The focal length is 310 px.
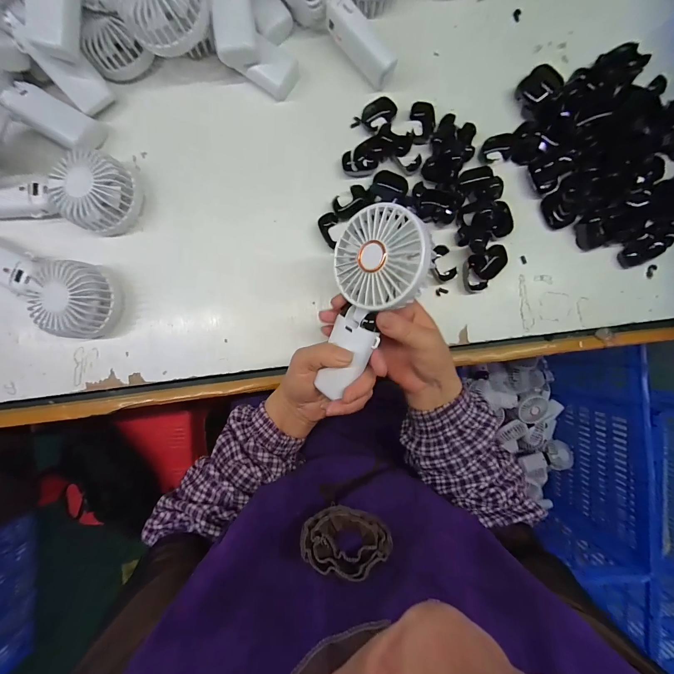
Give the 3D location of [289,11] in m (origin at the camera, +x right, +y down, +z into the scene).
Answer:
(-0.056, -0.383, 0.370)

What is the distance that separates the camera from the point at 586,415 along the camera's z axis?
3.347 ft

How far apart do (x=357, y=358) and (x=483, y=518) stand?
21.9cm

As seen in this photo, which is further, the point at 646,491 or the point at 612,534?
the point at 612,534

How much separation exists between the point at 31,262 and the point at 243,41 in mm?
343

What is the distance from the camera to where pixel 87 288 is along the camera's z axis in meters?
0.35

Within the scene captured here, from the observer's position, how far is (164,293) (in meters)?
0.39

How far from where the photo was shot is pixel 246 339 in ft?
1.28

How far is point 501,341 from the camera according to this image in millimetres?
399

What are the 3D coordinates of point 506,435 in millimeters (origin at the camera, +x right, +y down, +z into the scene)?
(507, 296, 939)

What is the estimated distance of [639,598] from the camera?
86.3 centimetres

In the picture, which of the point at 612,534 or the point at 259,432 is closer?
the point at 259,432

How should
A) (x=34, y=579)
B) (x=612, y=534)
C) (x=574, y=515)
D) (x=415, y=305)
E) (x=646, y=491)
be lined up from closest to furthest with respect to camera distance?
(x=415, y=305) → (x=646, y=491) → (x=612, y=534) → (x=574, y=515) → (x=34, y=579)

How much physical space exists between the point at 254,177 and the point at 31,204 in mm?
252

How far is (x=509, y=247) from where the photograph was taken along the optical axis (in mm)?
390

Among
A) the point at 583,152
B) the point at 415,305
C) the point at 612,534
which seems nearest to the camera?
the point at 415,305

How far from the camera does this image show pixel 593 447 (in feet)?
3.17

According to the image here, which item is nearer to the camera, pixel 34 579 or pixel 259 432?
pixel 259 432

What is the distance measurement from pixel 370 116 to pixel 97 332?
16.13 inches

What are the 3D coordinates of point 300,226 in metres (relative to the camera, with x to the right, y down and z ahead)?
(-0.044, -0.134, 0.381)

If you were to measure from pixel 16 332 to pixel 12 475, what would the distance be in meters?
0.61

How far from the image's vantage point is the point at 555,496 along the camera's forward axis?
44.30 inches

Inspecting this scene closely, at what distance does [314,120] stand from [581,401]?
1124mm
